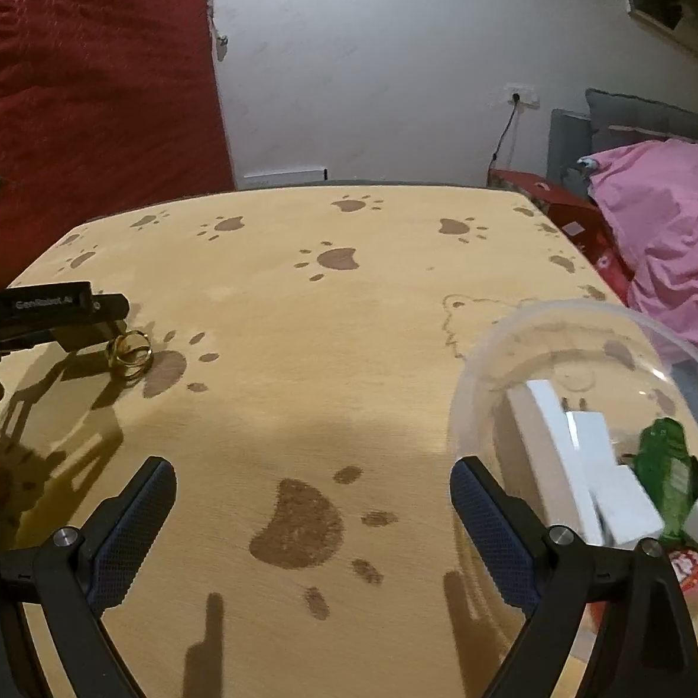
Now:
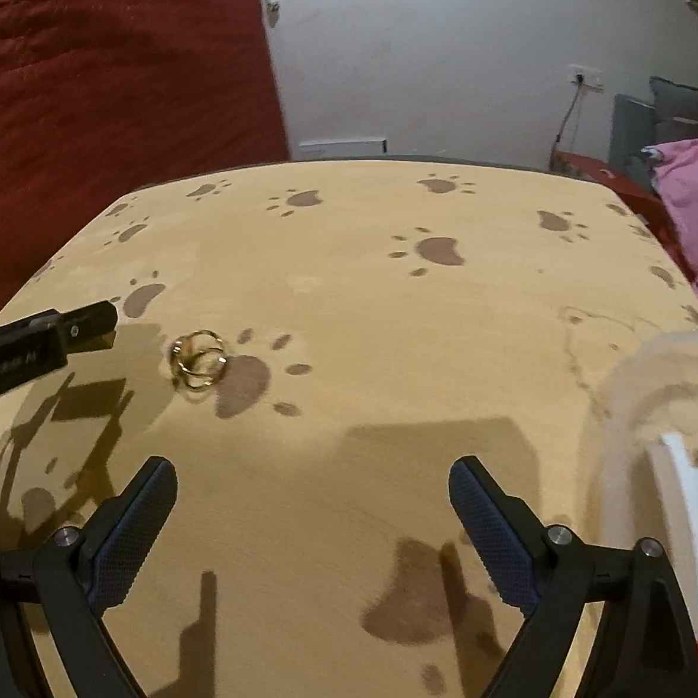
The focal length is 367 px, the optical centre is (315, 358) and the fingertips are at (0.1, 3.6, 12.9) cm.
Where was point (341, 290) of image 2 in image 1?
[250, 296]
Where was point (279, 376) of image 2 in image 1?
[193, 364]
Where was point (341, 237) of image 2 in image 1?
[256, 254]
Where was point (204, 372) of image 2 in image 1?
[135, 363]
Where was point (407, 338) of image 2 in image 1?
[299, 329]
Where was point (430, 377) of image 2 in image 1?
[316, 358]
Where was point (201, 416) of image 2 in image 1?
[131, 397]
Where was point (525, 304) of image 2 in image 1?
[410, 295]
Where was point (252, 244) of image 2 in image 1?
[181, 265]
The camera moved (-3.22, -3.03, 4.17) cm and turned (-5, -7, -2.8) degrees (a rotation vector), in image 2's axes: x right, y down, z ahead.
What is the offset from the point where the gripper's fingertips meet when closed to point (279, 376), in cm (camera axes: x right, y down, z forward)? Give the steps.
Same point in image 1: (193, 364)
Lens distortion: small
With the camera's turn undone = (193, 364) rotated by (5, 7, 2.8) degrees = (241, 327)
Parallax in y = 327 - 376 = -49 px
Pixels from centre = 327 - 358 = -31 px
Depth = (focal length × move down - pixels from centre × move ahead) / parallax = (367 × (-3.03) - (-31) × 4.17) / (-49) = (-1112.01 - (-129.27)) / (-49) = -982.74 / (-49) = 20.1 cm
Right of the camera = (x - centre x) × depth / focal length = (279 - 315) × 20.1 / 367 = -2.0 cm
Down from the camera = (y - centre y) × depth / focal length = (376 - 358) × 20.1 / 367 = 1.0 cm
Offset = (right, down, depth) - fingertips = (-2.0, 1.0, 20.1) - (0.1, 3.6, 12.9) = (-2.1, -2.6, 7.2) cm
Would closing now pinch that exact spot? no
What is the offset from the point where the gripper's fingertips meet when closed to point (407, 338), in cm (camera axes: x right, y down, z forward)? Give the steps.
Same point in image 1: (299, 329)
Lens distortion: small
With the camera's turn undone = (299, 329) rotated by (5, 7, 2.8) degrees = (346, 297)
Parallax in x = 346 - 407 = -61 px
Pixels from centre = 346 - 315 = 31 px
Depth = (focal length × move right - pixels from centre × move ahead) / parallax = (367 × (-3.22) - 31 × 4.17) / (-61) = (-1181.74 - 129.27) / (-61) = -1311.01 / (-61) = 21.5 cm
Right of the camera ≈ 5.6 cm
Down from the camera ≈ -1.2 cm
Offset = (right, down, depth) - fingertips = (5.6, -1.2, 21.5) - (0.1, 3.6, 12.9) = (5.5, -4.8, 8.6) cm
Would closing now pinch that exact spot? no
